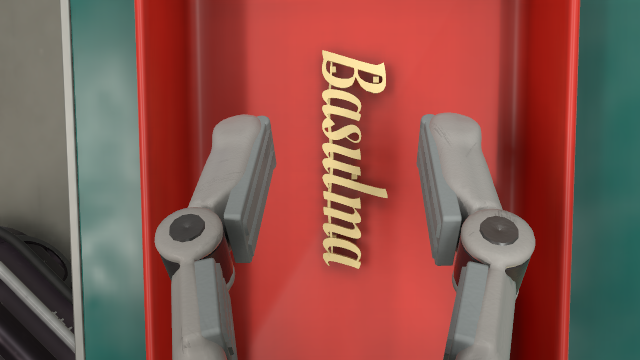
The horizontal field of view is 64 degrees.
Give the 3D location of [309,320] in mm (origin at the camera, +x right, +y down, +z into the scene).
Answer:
(-4, 50, 183)

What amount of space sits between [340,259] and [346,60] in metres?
0.07

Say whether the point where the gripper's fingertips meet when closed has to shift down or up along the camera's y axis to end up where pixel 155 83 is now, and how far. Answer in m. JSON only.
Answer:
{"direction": "up", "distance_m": 0.025}

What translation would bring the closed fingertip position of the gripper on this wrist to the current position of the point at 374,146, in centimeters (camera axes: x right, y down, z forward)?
(1.3, -0.8, 5.6)

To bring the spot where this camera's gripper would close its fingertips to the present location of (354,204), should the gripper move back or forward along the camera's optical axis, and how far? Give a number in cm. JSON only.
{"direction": "forward", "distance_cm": 5.3}

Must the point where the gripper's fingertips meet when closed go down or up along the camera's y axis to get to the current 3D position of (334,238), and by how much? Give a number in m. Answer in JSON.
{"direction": "down", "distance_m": 0.023}

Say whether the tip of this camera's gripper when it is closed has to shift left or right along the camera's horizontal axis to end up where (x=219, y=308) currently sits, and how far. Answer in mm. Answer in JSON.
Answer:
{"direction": "left", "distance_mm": 23}

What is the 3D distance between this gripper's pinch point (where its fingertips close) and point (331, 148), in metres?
0.05

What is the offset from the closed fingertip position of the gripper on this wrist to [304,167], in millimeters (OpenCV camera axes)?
(-11, -1, 59)

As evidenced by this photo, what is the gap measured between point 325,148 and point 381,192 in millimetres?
24

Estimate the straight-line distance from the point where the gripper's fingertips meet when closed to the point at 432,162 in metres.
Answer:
0.02

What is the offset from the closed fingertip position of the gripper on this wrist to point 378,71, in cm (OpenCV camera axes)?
(1.4, -3.2, 4.8)

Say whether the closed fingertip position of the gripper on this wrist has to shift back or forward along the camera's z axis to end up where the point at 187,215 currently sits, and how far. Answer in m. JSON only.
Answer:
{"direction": "back", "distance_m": 0.022}

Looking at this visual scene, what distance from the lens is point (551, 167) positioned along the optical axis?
0.474 ft

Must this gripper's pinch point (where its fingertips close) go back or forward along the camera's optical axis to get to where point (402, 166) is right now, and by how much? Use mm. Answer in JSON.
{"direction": "forward", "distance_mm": 56}

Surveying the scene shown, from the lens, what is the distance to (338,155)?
6.97 inches

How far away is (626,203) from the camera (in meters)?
0.17

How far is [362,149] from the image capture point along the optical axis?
0.18 m

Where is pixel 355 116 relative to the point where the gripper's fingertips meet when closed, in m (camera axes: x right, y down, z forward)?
(0.006, -0.018, 0.050)
